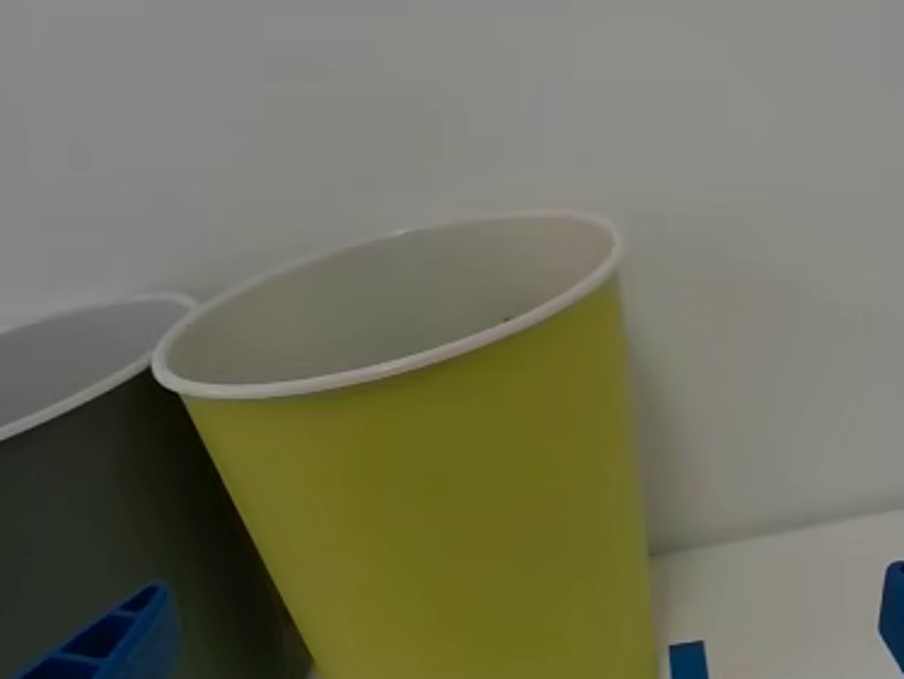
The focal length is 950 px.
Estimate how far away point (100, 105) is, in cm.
49.2
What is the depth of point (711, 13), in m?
0.464
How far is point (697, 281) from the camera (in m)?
0.515
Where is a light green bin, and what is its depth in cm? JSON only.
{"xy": [438, 566], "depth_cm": 36.6}
